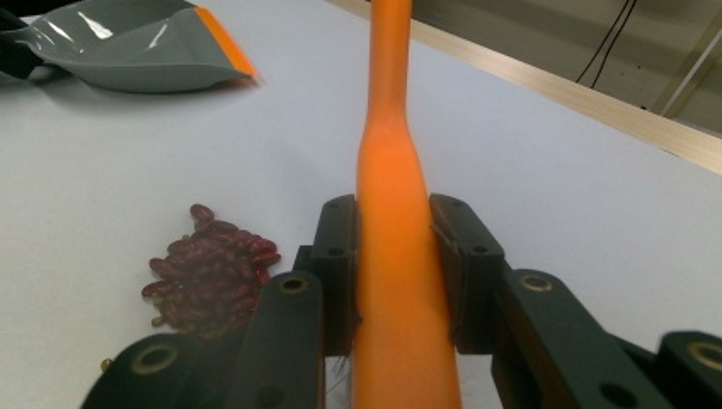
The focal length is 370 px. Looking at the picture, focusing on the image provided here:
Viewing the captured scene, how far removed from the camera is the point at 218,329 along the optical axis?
156 mm

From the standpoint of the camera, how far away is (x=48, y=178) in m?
0.22

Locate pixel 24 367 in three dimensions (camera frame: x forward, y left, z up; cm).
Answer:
(14.4, 13.1, -6.4)

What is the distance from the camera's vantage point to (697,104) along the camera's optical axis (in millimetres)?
1075

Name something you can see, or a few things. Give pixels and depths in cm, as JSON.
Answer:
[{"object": "dustpan", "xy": [128, 51], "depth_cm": 34.4}]

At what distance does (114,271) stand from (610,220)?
0.27 m

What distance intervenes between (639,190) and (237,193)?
253 mm

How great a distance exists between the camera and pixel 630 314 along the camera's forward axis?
0.17 m

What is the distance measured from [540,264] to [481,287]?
13.7 centimetres

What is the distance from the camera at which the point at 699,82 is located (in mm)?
1049

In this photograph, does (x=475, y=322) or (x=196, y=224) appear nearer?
(x=475, y=322)

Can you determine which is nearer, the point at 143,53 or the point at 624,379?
the point at 624,379

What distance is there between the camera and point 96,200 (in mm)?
210

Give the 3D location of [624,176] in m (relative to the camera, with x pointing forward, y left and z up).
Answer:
(0.246, -0.177, 0.018)

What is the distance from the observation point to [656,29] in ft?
3.45

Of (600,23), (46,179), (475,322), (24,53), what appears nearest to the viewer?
(475,322)

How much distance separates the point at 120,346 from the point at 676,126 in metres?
0.45

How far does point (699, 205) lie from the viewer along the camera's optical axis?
0.749 ft
